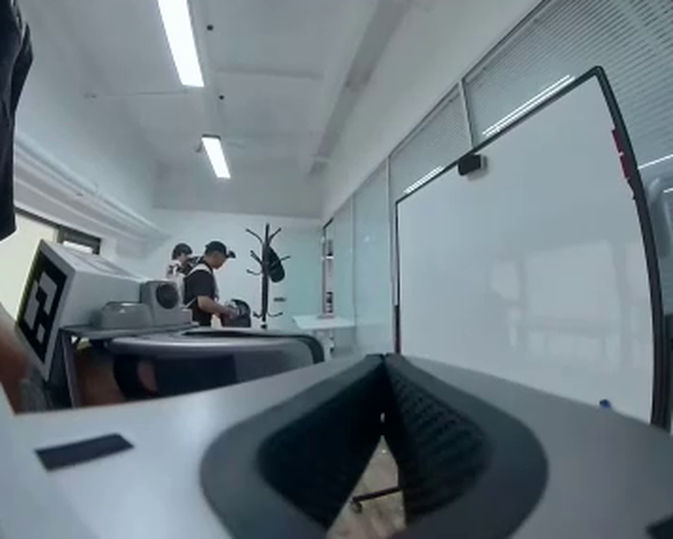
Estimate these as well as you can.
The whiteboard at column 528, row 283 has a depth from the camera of 69 cm.
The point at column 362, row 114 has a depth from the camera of 306 cm.
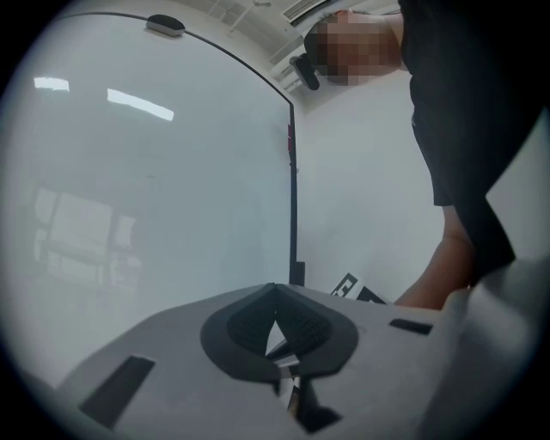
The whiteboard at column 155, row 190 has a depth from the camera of 12 cm.
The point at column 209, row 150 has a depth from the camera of 18 cm.
